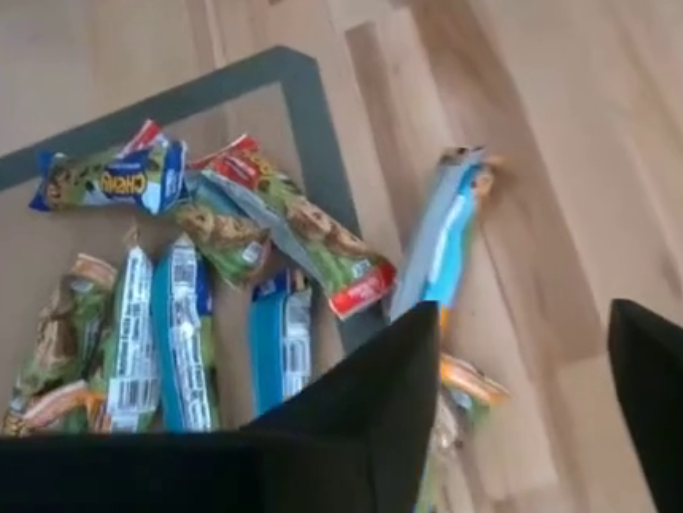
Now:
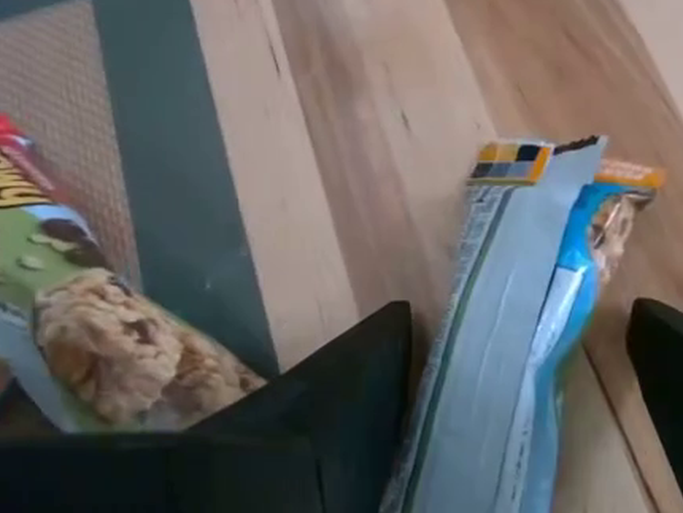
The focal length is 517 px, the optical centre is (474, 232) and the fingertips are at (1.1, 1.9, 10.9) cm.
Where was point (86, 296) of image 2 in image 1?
[300, 204]
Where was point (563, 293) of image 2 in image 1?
[458, 204]
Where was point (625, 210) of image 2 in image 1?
[486, 174]
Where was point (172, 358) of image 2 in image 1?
[328, 225]
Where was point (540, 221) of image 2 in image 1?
[454, 178]
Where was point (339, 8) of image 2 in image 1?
[387, 84]
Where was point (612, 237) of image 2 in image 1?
[479, 185]
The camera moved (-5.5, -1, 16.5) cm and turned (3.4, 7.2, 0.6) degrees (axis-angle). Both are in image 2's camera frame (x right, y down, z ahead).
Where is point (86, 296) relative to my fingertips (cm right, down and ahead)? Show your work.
In image 1: (300, 204)
Lens distortion: small
Without the rotation = (300, 204) rotated by (-3.4, -7.2, -0.6) degrees = (224, 236)
Parallax in x = 224 - 86 = 138 px
Pixels from centre = 224 - 474 = -250 px
Depth = (focal length × move right - pixels from centre × move ahead) / parallax = (517 × (-5.5) - (-250) × 16.5) / 138 = (-2843.5 - (-4125)) / 138 = 1281.5 / 138 = 9.3 cm
Right of the camera = (x - centre x) × depth / focal length = (86 - 474) × 9.3 / 517 = -7.0 cm
Down from the camera = (y - centre y) × depth / focal length = (296 - 232) × 9.3 / 517 = 1.2 cm
From the fingertips = (right, down, depth) - fingertips = (-7.0, 1.2, 9.3) - (1.1, 1.9, 10.9) = (-8.1, -0.7, -1.6) cm
Between the fingers? no
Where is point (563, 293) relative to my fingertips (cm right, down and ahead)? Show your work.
In image 1: (458, 204)
Lens distortion: small
Without the rotation = (458, 204) rotated by (-3.4, -7.2, -0.6) degrees = (392, 235)
Parallax in x = 392 - 563 = -171 px
Pixels from centre = 392 - 474 = -82 px
Depth = (focal length × move right - pixels from centre × move ahead) / parallax = (517 × (-5.5) - (-82) × 16.5) / (-171) = (-2843.5 - (-1353)) / (-171) = -1490.5 / (-171) = 8.7 cm
Right of the camera = (x - centre x) × depth / focal length = (563 - 474) × 8.7 / 517 = 1.5 cm
Down from the camera = (y - centre y) × depth / focal length = (293 - 232) × 8.7 / 517 = 1.0 cm
From the fingertips = (right, down, depth) - fingertips = (1.5, 1.0, 8.7) - (1.1, 1.9, 10.9) = (0.4, -0.9, -2.2) cm
Between the fingers? maybe
